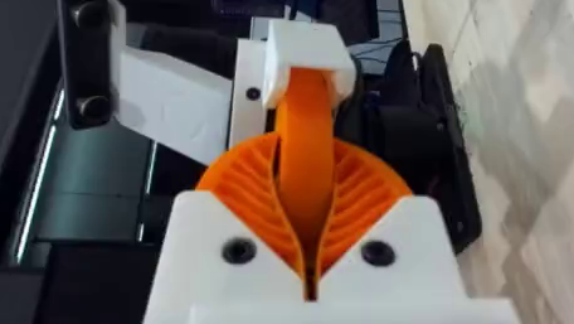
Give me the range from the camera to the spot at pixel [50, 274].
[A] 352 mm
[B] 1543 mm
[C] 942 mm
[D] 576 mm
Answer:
B
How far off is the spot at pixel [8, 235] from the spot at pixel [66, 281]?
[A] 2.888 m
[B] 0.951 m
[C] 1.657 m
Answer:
B
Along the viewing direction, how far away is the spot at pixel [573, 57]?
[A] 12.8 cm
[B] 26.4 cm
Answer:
B
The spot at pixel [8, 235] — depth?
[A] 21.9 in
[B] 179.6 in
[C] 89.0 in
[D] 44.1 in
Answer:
C
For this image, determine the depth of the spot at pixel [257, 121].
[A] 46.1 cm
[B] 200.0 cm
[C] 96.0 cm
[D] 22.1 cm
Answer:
D
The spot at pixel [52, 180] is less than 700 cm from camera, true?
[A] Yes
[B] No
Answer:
A
